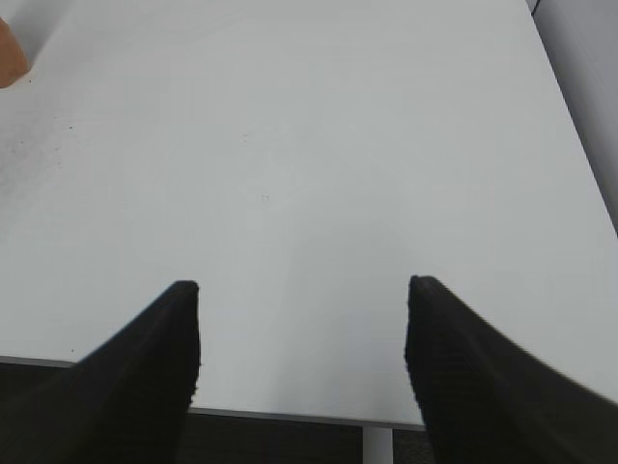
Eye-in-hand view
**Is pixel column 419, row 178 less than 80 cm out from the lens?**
yes

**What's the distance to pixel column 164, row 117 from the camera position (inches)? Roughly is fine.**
The estimated depth of pixel column 164, row 117 from the camera is 19 in.

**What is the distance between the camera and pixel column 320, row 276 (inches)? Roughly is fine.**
Along the camera's viewing axis, pixel column 320, row 276 is 15 in out.

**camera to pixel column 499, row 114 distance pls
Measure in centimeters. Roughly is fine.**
From the lens, pixel column 499, row 114 is about 50 cm away.

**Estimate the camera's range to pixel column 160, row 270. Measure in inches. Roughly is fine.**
The z-distance from the camera to pixel column 160, row 270 is 15 in.

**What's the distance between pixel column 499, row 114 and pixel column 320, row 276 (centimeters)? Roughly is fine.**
The real-world distance between pixel column 499, row 114 and pixel column 320, row 276 is approximately 27 cm.

